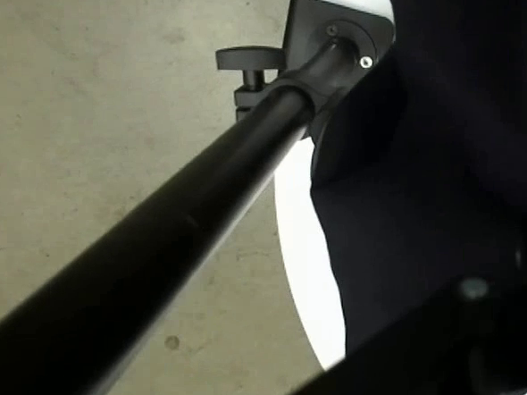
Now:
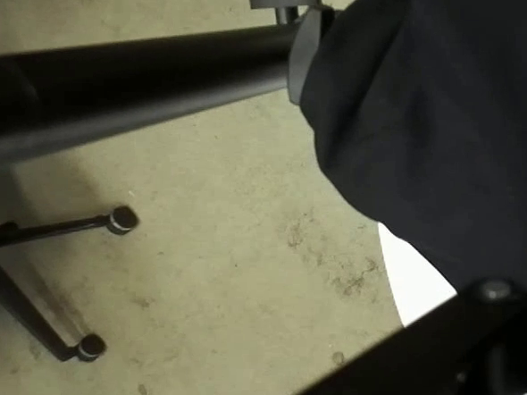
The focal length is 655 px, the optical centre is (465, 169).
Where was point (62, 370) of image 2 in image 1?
out of view
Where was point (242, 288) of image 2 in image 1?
hidden
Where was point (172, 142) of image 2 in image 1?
out of view
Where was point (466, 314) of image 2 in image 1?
on the gripper
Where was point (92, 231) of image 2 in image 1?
out of view
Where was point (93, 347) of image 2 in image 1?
out of view
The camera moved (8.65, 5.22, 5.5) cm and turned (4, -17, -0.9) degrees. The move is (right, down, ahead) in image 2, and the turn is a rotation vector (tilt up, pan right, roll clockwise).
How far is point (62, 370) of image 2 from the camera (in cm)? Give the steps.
Same point in image 1: out of view, so can't triangulate
Depth ≈ 172.1 cm
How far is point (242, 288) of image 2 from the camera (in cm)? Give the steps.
Same point in image 1: hidden, so can't triangulate
Depth ≈ 150.8 cm
